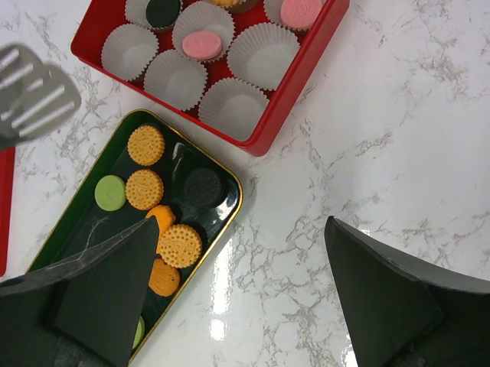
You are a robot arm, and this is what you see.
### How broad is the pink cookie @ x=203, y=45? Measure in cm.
About 4.5 centimeters.

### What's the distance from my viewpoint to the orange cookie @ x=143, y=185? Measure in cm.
About 35.0 centimeters.

